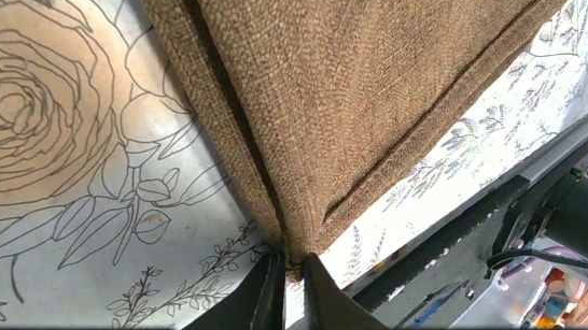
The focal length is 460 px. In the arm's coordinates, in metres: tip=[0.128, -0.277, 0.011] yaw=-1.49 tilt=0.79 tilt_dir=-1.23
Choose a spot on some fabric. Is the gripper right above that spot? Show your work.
Fabric: at (343, 38)
Where the gripper would land: (280, 249)
Gap right in the image ~ 0.017 m
Gap up in the image ~ 0.067 m
Image right, in the arm's axes = (cos(yaw), sin(yaw)) = (cos(-1.49), sin(-1.49)) = (0.081, -0.997)
Image up, in the arm's axes = (-sin(yaw), cos(yaw)) = (0.997, 0.081)
Move = gap right * image right + gap up * image up = 0.017 * (0.081, -0.997) + 0.067 * (0.997, 0.081) = (0.068, -0.012) m
Goal = tip + move = (0.128, -0.277) + (0.068, -0.012) = (0.196, -0.289) m
Distance to move = sqrt(0.068**2 + (-0.012)**2) = 0.069 m
Lined up (within 0.02 m)? 0.069 >= 0.02, so no
